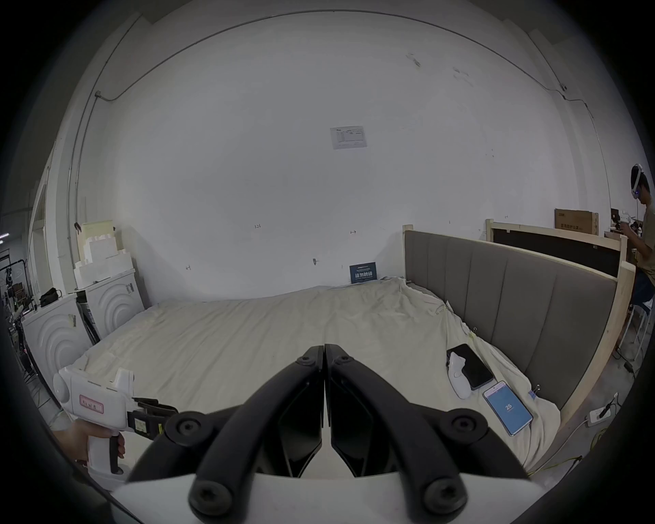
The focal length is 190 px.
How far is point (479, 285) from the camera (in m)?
0.49
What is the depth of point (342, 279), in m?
1.30
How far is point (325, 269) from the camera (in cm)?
128.3
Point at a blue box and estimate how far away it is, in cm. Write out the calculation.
Position in the image: (362, 272)
Edges: (350, 274), (376, 270)
Apparent size = √((376 − 350)² + (274 − 270)²) = 26 px
Actual size ≈ 18.1 cm
Distance from the camera = focal length × actual size / apparent size = 190 × 18.1 / 26 = 132.3 cm
